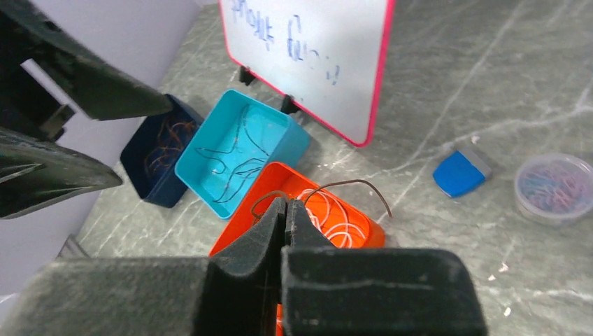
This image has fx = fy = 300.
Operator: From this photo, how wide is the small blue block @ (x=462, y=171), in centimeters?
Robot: roughly 5.2 centimeters
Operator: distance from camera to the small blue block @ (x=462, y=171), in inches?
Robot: Close to 13.3 inches.
